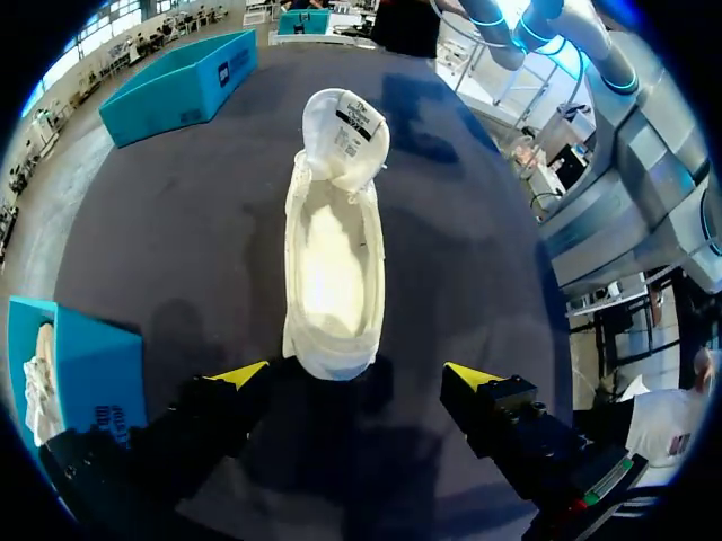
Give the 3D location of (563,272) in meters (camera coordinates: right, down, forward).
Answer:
(0.654, -0.013, 0.554)

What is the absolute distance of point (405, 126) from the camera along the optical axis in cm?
39.7

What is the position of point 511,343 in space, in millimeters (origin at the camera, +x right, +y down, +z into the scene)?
(209, 92, 269)

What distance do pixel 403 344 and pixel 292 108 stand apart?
45.5 cm

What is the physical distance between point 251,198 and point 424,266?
240 millimetres

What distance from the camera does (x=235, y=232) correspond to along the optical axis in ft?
0.850

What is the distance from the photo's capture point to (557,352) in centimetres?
27.9

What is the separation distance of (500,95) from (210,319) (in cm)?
362.3

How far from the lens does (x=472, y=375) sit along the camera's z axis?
8.3 cm

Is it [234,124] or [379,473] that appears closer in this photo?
[379,473]

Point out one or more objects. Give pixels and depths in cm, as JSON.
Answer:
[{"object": "shoe", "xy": [333, 264], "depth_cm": 24.8}]

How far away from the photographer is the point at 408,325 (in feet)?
0.839

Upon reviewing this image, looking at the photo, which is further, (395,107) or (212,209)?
(395,107)

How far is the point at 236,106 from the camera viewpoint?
35.6 centimetres

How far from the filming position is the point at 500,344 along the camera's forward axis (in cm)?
26.6

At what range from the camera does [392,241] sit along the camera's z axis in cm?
29.0

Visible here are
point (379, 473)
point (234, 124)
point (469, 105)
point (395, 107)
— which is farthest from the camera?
point (469, 105)
